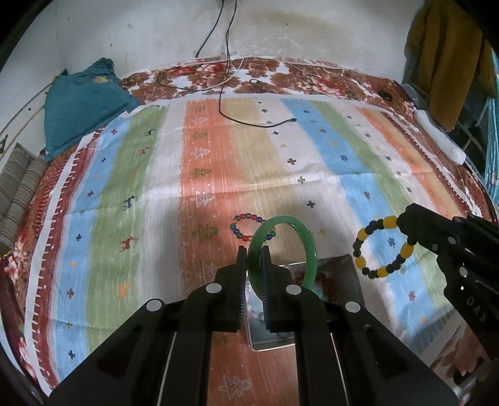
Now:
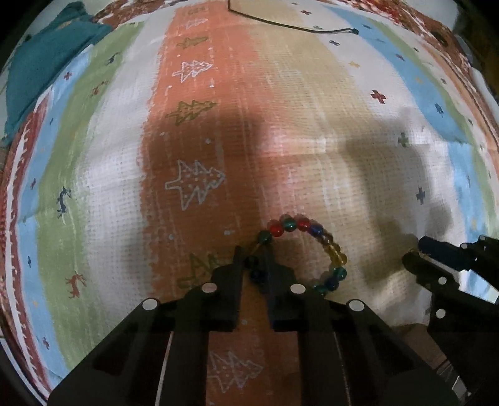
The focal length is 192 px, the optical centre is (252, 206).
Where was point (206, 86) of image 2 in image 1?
[207, 162]
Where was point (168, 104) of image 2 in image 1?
[190, 169]
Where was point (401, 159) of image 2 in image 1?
[298, 189]
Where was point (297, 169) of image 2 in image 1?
[243, 195]
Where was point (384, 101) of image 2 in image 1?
[294, 163]
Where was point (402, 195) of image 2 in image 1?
[297, 204]
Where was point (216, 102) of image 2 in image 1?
[212, 170]
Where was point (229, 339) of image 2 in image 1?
[212, 255]
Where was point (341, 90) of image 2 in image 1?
[270, 162]
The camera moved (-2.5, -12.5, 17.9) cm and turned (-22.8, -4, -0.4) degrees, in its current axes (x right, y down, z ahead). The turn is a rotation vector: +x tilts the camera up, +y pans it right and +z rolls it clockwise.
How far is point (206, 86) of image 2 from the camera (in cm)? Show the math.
Same point in image 1: (207, 162)
Lens distortion: too large to triangulate
Depth by eye ≈ 14.9 cm
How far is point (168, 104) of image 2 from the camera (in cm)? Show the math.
Same point in image 1: (190, 169)
Lens distortion: too large to triangulate
Depth by eye ≈ 14.3 cm
